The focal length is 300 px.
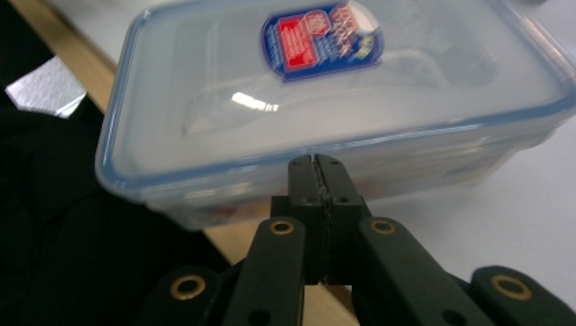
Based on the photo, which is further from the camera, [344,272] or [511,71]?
[511,71]

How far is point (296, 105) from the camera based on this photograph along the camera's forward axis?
5.02 inches

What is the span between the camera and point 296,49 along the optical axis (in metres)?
0.135

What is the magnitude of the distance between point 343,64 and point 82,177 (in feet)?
0.630

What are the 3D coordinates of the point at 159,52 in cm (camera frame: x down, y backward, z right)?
(-5.9, -15.7, -6.8)

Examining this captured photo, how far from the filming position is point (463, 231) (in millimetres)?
159

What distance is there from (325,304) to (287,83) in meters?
0.110

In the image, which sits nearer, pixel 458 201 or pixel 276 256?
pixel 276 256

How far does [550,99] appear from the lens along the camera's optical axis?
113 mm

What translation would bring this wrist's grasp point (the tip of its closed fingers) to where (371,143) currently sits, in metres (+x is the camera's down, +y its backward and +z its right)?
(-0.014, -0.004, 0.024)

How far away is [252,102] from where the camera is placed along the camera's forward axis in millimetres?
133

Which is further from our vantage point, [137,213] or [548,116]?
[137,213]

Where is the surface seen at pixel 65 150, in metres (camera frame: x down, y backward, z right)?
(-0.009, -0.217, -0.164)

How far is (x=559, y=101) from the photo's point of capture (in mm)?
111

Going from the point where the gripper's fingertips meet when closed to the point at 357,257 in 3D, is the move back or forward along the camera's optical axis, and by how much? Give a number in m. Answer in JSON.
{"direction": "back", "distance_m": 0.042}

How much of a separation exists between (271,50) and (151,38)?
73 mm

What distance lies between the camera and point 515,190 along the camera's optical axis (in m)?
0.167

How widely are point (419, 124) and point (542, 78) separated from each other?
2.10 inches

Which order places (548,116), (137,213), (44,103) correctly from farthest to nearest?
1. (44,103)
2. (137,213)
3. (548,116)

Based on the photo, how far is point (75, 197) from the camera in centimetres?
19.6

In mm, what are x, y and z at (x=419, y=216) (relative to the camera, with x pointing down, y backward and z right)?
(30, -166, 74)

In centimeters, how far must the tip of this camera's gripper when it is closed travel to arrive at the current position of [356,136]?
2.4

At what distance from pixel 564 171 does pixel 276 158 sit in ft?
0.573

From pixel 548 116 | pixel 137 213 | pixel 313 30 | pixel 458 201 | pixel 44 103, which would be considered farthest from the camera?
pixel 44 103

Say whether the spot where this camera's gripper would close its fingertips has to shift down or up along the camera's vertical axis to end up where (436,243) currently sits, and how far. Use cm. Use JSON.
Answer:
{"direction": "down", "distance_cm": 3.7}

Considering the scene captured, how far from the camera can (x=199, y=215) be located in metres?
0.153

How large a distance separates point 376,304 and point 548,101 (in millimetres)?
112
